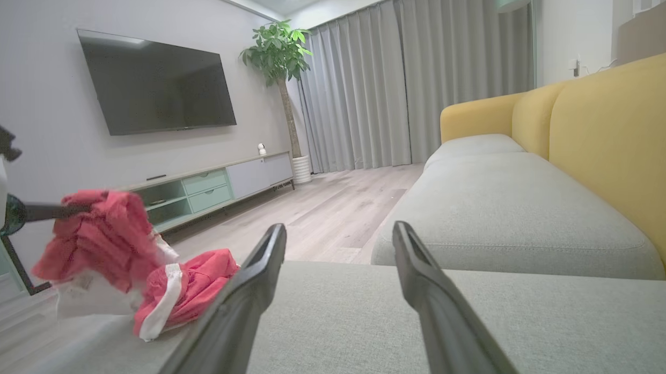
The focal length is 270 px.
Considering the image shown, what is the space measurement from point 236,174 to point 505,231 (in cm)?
238.7

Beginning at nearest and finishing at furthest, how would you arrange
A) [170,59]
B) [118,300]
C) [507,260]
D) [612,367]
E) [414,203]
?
[612,367], [118,300], [507,260], [414,203], [170,59]

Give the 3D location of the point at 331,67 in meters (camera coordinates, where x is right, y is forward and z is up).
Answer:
(-0.022, 3.925, 1.698)

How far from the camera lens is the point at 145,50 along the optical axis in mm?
2174

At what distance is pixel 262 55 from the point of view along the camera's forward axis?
3306 millimetres

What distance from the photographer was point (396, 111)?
3.692 meters

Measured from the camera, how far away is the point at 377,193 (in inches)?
98.14

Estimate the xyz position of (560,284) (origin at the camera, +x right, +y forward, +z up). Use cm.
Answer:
(30.2, 32.8, -12.8)

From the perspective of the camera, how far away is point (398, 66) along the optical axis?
355.2 centimetres

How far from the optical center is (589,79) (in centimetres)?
96.5

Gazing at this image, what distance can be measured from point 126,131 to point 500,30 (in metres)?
3.814

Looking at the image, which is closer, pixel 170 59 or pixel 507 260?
pixel 507 260

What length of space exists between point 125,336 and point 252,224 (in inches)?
72.47

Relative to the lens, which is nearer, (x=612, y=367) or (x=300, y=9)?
(x=612, y=367)

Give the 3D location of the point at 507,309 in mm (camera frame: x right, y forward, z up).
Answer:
(205, 292, -143)

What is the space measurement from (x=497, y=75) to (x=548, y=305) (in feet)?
11.788

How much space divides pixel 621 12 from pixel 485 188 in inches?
51.29

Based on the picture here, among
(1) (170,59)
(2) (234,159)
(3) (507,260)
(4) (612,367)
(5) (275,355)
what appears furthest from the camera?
(2) (234,159)

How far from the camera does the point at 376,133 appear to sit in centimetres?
387.0

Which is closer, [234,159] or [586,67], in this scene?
[586,67]

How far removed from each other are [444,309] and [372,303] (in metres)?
0.308

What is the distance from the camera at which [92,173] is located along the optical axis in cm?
185.8

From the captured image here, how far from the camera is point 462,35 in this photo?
3189 millimetres
